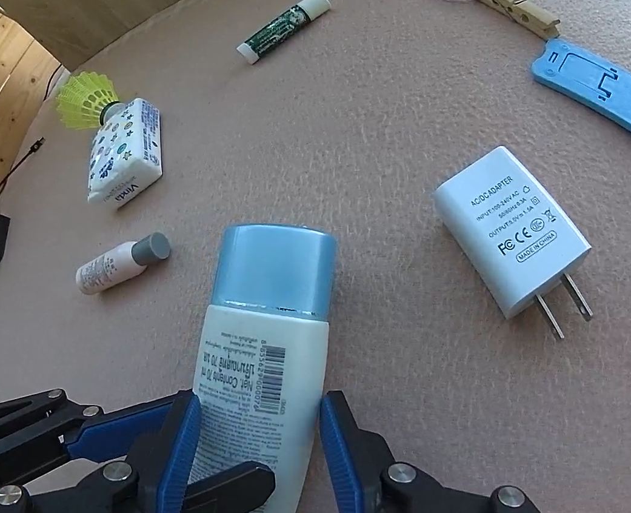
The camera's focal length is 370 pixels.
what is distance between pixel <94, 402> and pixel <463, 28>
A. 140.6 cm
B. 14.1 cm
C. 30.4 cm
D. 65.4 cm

C.

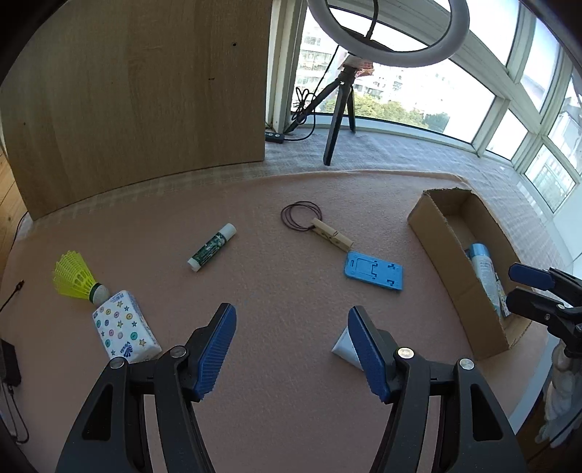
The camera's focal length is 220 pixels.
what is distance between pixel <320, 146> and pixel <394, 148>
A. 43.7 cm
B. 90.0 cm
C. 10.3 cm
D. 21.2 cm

D.

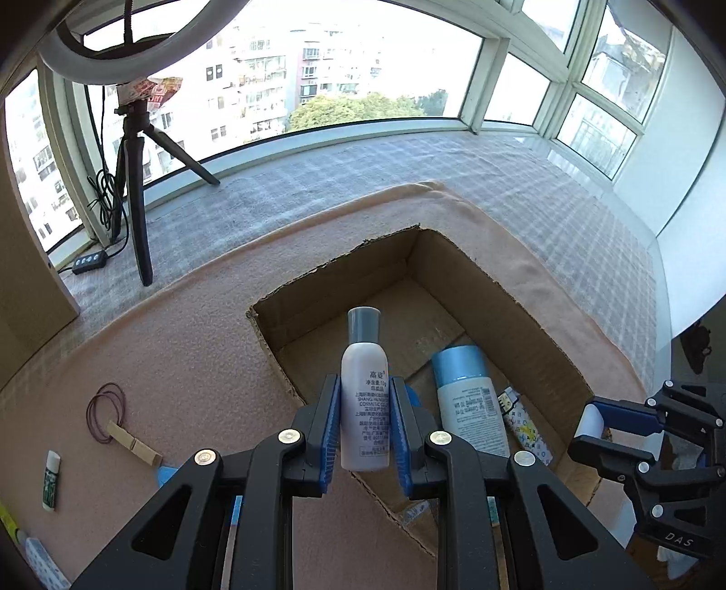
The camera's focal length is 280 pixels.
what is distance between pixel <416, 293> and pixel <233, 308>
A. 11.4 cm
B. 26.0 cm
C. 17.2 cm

C.

